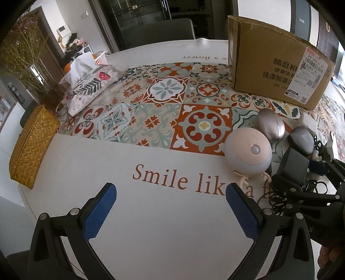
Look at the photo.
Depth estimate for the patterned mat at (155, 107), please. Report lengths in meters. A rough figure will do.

0.26 m.

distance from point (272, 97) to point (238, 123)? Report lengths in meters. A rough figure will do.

0.13 m.

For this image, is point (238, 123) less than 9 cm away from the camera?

No.

